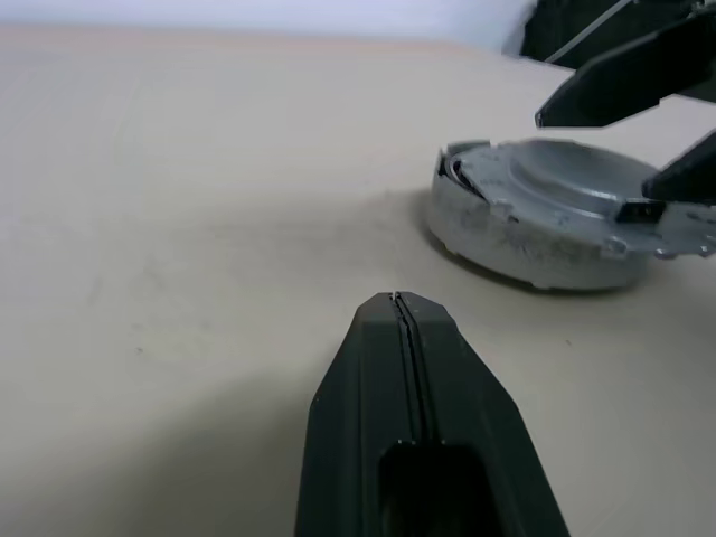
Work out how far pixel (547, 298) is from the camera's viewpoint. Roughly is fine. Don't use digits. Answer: Six inches
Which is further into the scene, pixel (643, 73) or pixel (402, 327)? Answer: Pixel (643, 73)
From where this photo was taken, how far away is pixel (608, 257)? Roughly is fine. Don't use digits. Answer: Six inches
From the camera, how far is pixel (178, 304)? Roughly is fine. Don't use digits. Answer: Five inches
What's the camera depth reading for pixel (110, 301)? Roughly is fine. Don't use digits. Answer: Five inches
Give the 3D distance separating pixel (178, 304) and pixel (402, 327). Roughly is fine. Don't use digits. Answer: Three inches
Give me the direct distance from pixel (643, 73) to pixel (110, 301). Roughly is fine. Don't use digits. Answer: Nine inches
